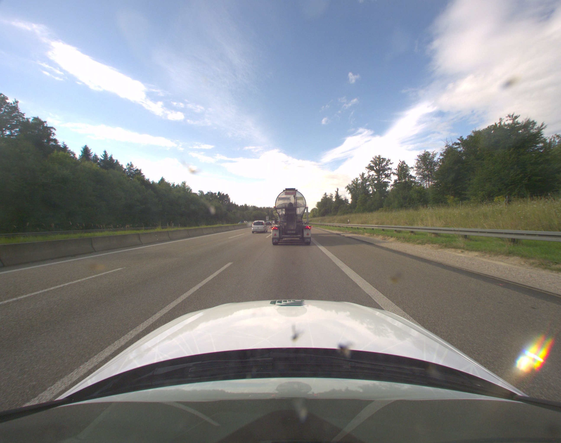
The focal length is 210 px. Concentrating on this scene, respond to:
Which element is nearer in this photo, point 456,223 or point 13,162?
point 456,223

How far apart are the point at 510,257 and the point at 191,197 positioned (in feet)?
233

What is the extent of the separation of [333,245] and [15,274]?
12.7 metres

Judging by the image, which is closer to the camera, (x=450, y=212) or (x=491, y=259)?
(x=491, y=259)

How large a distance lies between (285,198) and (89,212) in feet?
123

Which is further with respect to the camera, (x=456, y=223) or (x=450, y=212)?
(x=450, y=212)

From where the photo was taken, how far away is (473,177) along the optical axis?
134 ft

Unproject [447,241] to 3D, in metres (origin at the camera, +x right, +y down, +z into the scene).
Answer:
(7.68, 1.00, 9.87)

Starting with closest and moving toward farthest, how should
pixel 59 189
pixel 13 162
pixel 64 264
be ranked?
pixel 64 264
pixel 13 162
pixel 59 189

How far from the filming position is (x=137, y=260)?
8.77m

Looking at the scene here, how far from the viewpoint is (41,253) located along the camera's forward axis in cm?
891

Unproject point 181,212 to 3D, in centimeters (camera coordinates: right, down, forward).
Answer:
(-3016, -240, 6156)

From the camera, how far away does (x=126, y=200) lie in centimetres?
4120

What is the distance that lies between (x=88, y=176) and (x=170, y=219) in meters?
21.3

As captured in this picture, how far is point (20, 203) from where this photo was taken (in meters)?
27.2

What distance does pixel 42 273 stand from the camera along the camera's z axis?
21.7 ft

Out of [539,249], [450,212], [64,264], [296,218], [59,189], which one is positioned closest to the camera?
[539,249]

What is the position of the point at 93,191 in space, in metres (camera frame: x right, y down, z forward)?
(-34.37, -5.16, 37.74)

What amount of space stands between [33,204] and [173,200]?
97.2 ft

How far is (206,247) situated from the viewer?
40.8 ft

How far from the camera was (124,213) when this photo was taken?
4168 centimetres

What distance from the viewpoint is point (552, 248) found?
6657mm

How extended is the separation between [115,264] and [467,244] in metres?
14.1
